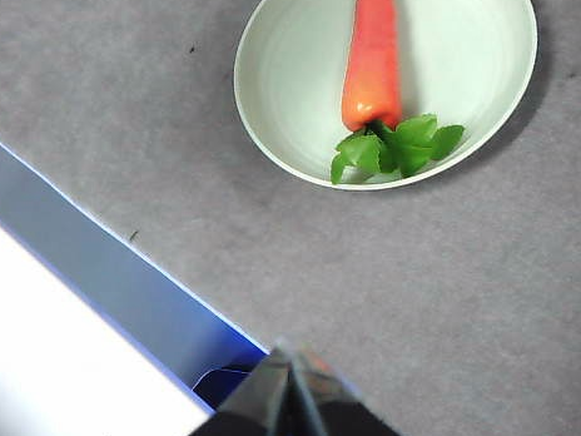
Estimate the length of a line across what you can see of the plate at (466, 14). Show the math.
True span ≈ 19.6 cm
Opposite edges: (234, 70), (531, 70)
Span in the image = 531 - 234 = 297 px
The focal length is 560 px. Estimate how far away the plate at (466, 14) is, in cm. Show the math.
Depth = focal length × true span / span in the image = 560 × 19.6 / 297 = 37.0 cm
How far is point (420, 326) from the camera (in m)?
0.339
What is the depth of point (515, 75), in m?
0.351
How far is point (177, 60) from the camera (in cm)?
45.4
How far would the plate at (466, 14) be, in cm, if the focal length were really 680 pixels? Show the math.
Depth = focal length × true span / span in the image = 680 × 19.6 / 297 = 44.9 cm
